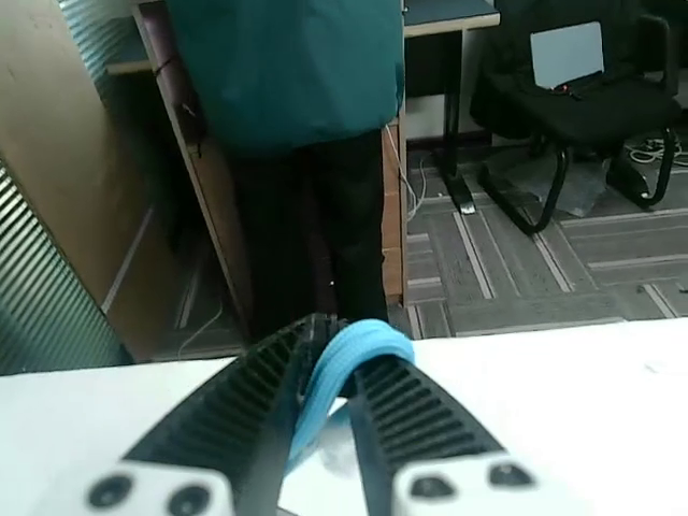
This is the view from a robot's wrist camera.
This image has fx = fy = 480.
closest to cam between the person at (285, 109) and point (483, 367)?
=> point (483, 367)
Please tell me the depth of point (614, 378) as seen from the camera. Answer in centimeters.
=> 46 centimeters
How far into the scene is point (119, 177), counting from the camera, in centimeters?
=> 151 centimeters
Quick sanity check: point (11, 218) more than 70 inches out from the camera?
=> no
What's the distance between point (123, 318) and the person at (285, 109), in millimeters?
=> 883 millimeters
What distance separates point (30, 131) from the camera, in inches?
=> 44 inches
